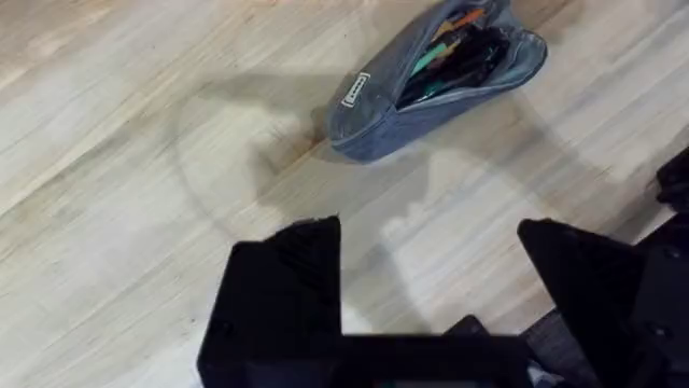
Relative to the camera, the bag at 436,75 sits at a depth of 16 in.
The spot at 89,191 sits 16 in from the camera.
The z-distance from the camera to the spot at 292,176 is 17 in.
